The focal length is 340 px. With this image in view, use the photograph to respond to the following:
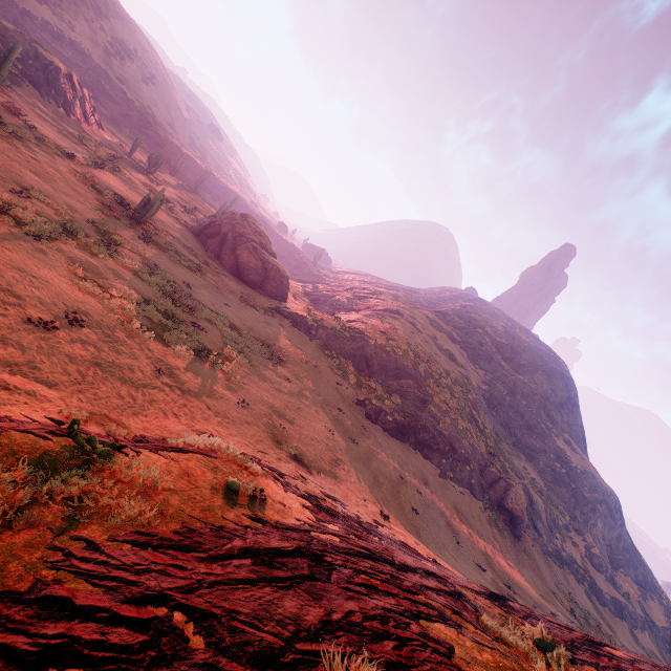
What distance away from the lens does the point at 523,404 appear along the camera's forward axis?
165ft

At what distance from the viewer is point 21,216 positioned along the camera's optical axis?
12.9 meters

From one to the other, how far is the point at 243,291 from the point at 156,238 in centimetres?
777

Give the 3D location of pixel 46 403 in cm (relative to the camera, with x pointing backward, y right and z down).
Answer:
(-743, -639, 150)

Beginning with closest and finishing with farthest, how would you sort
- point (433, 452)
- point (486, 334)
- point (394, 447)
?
point (394, 447) < point (433, 452) < point (486, 334)

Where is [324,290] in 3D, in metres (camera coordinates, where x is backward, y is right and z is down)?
(-57.34, -1.88, -7.62)

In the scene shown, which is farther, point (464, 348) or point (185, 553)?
point (464, 348)

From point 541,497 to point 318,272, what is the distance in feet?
170

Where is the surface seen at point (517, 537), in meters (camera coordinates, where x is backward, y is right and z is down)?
(-28.38, 15.38, 17.07)

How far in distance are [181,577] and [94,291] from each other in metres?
12.4

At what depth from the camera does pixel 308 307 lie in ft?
104

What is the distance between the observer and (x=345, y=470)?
1606 centimetres

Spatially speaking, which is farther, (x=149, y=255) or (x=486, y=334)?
(x=486, y=334)

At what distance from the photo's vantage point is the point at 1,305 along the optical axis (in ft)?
29.3

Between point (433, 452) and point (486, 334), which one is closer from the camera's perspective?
point (433, 452)

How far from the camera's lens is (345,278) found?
7131 centimetres

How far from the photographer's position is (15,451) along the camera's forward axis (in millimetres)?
3990

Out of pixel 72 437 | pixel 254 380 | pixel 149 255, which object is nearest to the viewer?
pixel 72 437

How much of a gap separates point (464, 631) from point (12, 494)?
5140mm

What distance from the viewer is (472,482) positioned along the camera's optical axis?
1110 inches

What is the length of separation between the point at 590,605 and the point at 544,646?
38.4 meters

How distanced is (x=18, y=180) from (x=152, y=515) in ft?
60.5

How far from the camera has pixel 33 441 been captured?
14.0 ft
